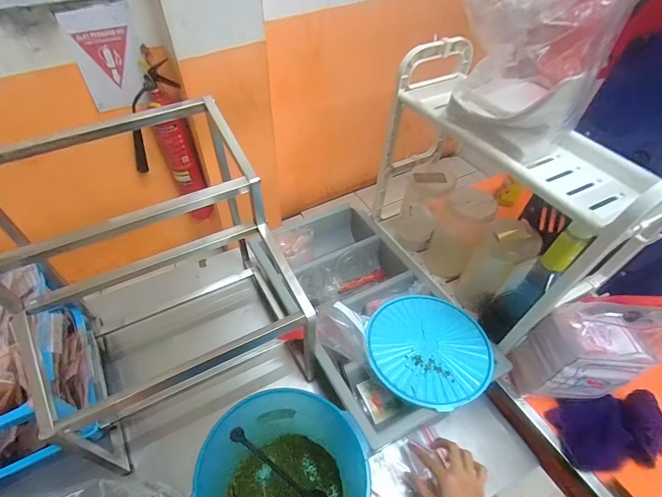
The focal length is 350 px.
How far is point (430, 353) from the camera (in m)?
0.594
